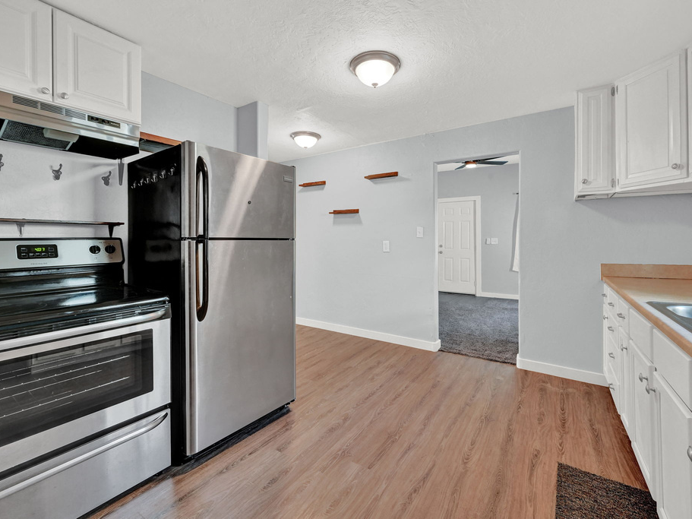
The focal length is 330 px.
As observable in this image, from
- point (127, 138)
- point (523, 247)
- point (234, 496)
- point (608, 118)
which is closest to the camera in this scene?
point (234, 496)

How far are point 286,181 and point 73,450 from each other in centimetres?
177

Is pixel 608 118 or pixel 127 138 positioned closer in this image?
pixel 127 138

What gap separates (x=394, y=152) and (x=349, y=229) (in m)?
1.09

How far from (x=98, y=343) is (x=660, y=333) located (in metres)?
2.37

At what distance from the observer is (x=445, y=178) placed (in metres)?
7.09

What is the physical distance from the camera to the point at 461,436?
2.09 m

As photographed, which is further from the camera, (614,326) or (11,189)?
(614,326)

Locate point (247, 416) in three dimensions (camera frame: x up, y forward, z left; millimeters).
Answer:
(-984, 2095, 617)

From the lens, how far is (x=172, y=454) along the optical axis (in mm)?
1802

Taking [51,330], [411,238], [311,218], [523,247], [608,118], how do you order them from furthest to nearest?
[311,218] → [411,238] → [523,247] → [608,118] → [51,330]

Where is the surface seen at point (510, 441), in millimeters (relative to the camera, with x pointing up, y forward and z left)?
(-1113, 2034, -1012)

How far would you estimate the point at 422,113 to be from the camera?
310 cm

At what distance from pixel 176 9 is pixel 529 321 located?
3.49 m

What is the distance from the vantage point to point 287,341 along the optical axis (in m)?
2.37

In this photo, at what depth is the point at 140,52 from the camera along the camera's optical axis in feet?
6.58

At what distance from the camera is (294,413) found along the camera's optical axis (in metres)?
2.38

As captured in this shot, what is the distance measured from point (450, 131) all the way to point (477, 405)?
266 cm

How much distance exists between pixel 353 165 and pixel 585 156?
8.10ft

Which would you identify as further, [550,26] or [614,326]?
[614,326]

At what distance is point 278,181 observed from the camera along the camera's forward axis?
2.25 meters

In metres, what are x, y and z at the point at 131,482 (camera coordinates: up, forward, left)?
(-1.06, 1.60, 1.02)

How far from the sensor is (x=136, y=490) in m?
1.63
